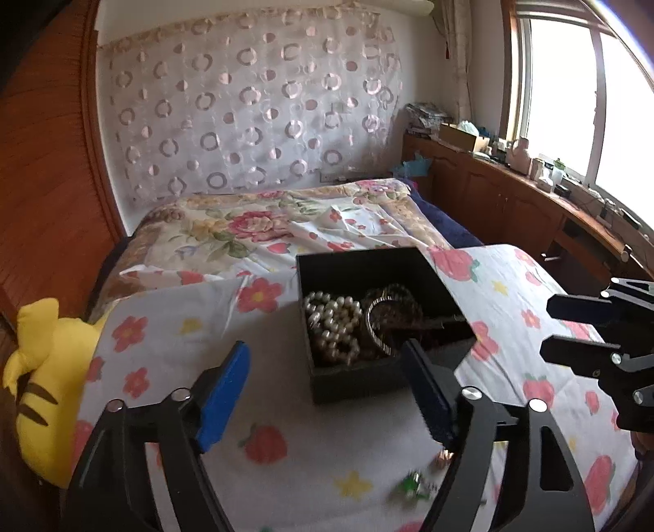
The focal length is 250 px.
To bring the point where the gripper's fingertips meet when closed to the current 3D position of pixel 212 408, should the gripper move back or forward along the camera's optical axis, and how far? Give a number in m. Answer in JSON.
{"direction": "back", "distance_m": 0.063}

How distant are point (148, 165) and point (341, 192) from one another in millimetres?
1502

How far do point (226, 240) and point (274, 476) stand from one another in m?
0.844

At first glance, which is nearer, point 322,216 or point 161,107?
point 322,216

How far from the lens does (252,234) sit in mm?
889

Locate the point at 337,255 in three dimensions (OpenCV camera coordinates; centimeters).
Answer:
(1.1, -2.2, 24.1)

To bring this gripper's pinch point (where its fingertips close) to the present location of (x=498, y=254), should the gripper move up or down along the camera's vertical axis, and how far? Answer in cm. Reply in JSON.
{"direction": "up", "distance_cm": 7.5}

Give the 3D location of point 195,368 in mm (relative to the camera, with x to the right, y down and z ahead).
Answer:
(-120, 83, 199)

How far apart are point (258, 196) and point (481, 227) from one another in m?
1.346

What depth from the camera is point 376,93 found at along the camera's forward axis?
5.102ft

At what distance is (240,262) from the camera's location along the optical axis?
764 mm

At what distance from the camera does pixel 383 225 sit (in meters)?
0.948

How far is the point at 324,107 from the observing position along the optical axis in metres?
1.573

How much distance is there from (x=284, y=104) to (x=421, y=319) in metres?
1.850

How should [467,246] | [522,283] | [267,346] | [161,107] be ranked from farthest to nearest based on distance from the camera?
1. [161,107]
2. [467,246]
3. [522,283]
4. [267,346]

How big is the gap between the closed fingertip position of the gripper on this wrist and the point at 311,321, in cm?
7.9

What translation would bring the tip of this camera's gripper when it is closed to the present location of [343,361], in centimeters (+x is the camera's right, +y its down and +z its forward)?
(1.3, 3.2, 6.4)

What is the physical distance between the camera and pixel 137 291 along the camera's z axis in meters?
0.548

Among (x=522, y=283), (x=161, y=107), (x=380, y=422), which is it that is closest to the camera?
(x=380, y=422)

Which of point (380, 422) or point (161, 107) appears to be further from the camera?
point (161, 107)

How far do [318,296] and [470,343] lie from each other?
146 millimetres

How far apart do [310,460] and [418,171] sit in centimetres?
186.3

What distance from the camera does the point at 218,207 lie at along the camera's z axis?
106.4cm

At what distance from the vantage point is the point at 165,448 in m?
0.044

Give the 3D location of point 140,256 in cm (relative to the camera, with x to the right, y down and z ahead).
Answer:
(-66.9, -7.7, 72.1)

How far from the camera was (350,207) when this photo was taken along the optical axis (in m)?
1.092

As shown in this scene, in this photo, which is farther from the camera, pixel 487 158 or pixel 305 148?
pixel 305 148
